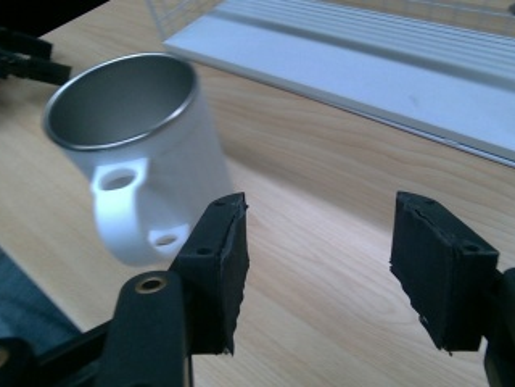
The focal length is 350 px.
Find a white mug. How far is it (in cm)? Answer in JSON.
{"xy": [129, 124], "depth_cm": 20.8}
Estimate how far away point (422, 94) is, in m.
0.30
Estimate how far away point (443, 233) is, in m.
0.08
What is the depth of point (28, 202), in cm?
29.0
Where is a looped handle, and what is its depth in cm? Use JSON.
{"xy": [140, 242], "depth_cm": 16.8}
